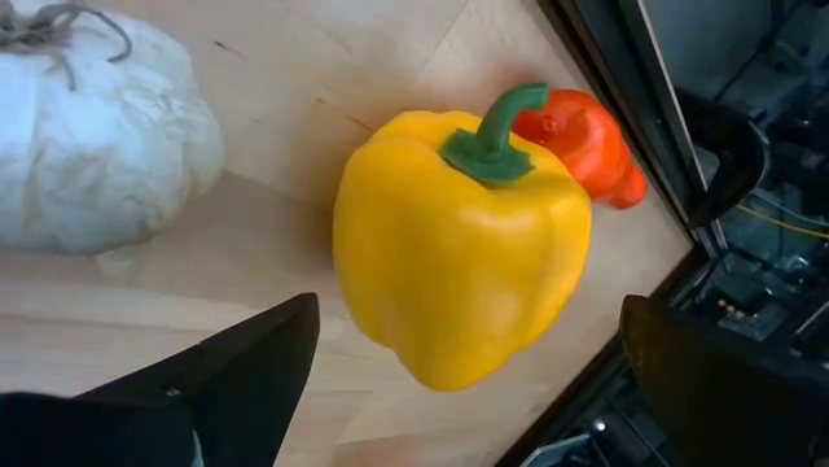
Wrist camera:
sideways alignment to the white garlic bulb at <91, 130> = 5.9cm left
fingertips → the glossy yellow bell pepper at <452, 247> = 2.0cm
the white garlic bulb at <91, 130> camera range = 6.2cm
